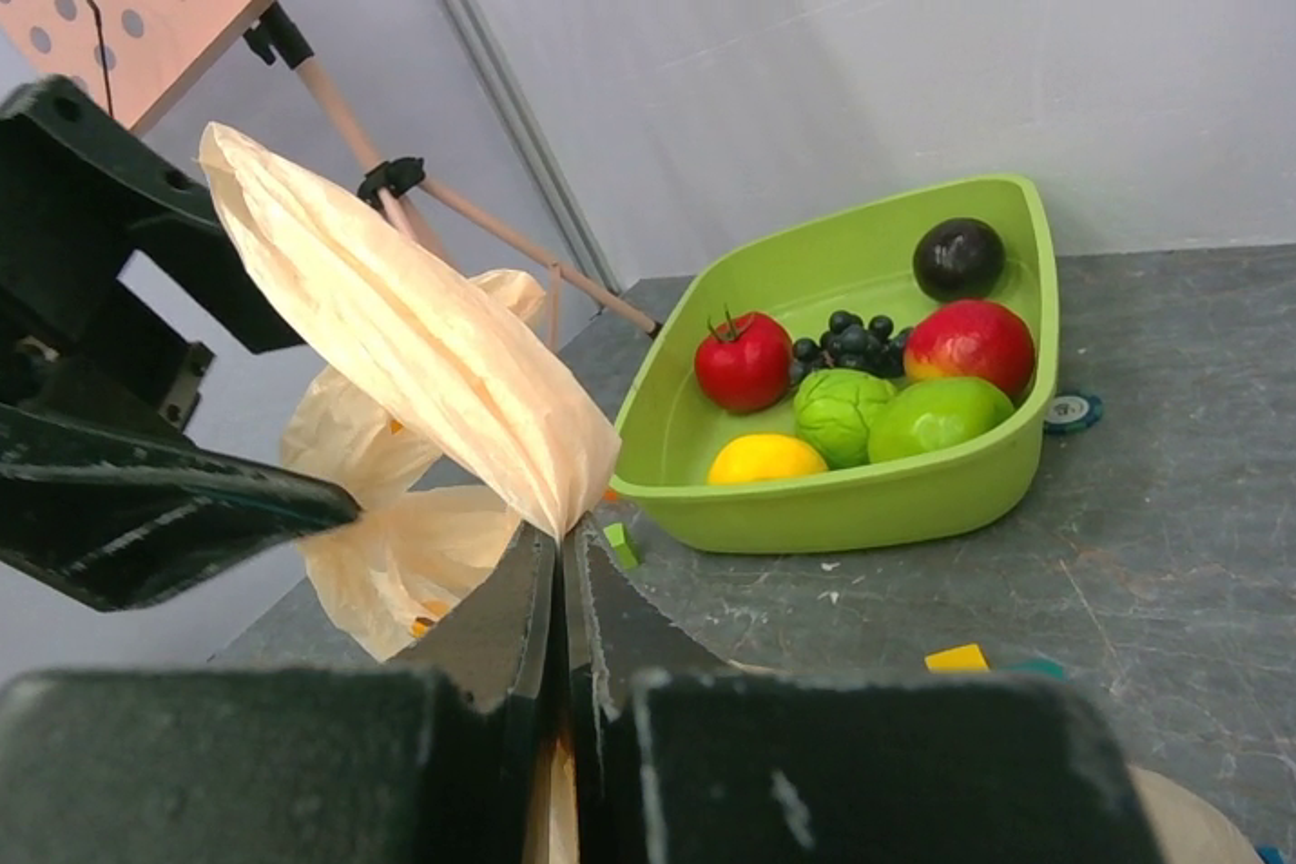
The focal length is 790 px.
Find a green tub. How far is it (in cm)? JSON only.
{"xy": [831, 263], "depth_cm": 69.2}
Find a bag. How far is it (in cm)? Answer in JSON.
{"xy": [441, 384], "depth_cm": 14.6}
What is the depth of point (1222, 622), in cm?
33.9
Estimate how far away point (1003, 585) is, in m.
0.405
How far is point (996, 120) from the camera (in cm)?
58.8
